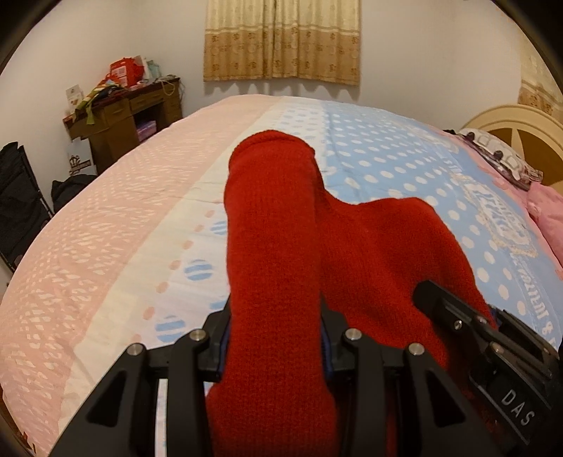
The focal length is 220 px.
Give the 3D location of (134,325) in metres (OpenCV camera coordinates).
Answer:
(-0.140, 0.085, 0.168)

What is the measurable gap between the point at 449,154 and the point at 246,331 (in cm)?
90.9

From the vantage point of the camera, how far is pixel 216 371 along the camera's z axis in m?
0.063

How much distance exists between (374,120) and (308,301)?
3.206 ft

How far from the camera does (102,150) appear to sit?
3.765 feet

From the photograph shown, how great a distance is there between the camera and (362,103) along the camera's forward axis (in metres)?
1.709

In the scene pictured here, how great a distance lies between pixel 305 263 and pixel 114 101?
1.810 metres

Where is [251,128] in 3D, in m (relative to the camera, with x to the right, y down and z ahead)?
(-0.071, -0.328, 0.571)

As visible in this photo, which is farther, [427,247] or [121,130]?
[121,130]

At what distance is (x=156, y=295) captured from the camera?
0.640 ft

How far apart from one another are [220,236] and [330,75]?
2.074 meters

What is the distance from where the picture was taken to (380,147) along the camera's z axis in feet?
1.687

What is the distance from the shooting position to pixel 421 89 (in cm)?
140.1

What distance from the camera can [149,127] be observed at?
1.558 metres

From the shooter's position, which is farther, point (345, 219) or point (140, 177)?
point (140, 177)

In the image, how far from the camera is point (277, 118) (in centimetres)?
65.6

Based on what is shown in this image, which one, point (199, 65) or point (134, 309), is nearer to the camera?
point (134, 309)

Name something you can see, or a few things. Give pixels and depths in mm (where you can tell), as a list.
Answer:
- cluttered wooden desk [123,113]: 1141 mm
- red knitted garment [274,246]: 105 mm
- headboard [510,127]
- curtain [282,39]
